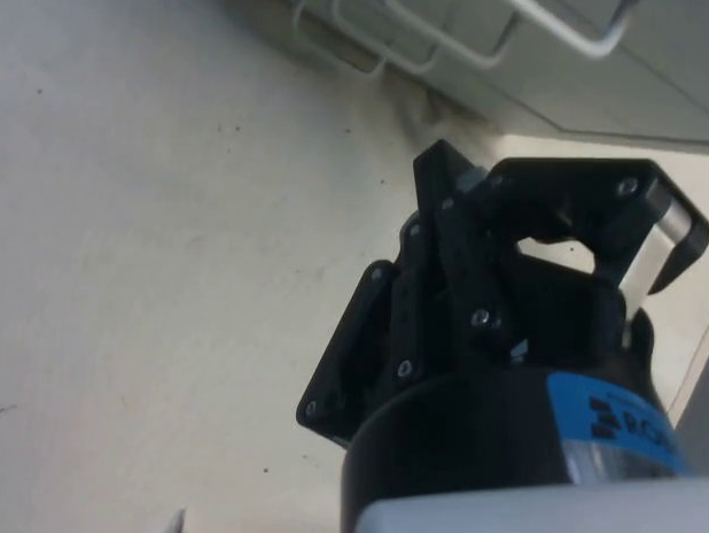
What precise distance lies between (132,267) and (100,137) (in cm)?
9.2

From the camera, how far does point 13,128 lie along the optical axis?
458 mm

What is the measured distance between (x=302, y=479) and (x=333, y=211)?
223 millimetres

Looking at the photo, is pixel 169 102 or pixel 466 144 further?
pixel 466 144

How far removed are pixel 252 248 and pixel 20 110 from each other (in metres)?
0.178

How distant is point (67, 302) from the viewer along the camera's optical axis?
49.1 cm

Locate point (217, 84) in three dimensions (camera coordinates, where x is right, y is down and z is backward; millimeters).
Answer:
(-96, -127, -491)

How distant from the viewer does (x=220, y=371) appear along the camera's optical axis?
1.758 ft

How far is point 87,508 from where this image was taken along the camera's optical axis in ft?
1.722

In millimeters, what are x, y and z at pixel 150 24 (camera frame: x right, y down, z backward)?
(-135, -160, -470)

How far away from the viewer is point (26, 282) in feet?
1.575

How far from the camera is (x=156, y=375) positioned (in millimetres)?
521

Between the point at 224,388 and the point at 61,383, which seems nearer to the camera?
the point at 61,383

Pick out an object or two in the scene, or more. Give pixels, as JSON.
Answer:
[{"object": "drawer handles", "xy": [552, 22]}]

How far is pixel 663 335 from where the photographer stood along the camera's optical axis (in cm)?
65.7

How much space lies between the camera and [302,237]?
0.533 meters

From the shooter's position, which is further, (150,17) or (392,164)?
(392,164)

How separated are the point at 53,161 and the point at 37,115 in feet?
0.100
